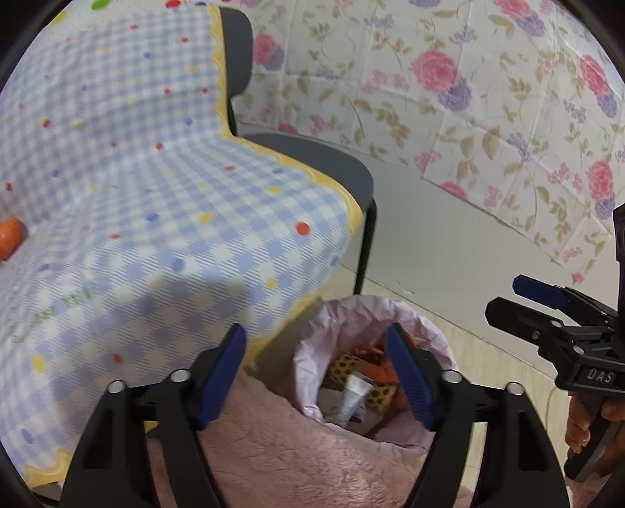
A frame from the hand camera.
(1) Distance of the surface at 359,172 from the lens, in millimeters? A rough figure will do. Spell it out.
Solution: Three hundred thirty-five millimetres.
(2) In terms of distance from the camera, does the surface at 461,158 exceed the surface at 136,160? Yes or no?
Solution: Yes.
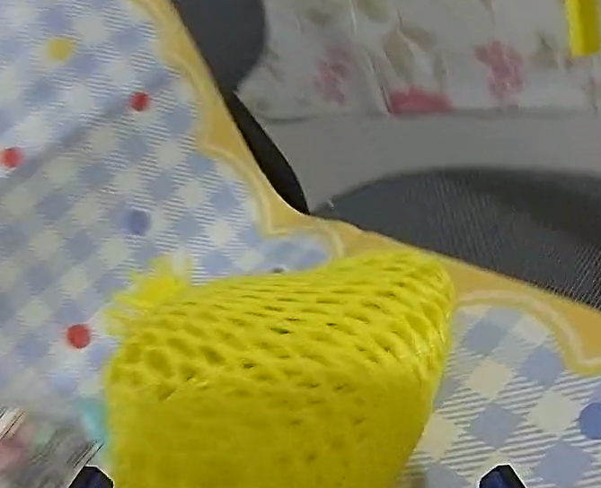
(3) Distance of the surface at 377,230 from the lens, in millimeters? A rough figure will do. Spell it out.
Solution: Three hundred six millimetres.
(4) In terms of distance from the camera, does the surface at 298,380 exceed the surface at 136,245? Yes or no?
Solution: No.
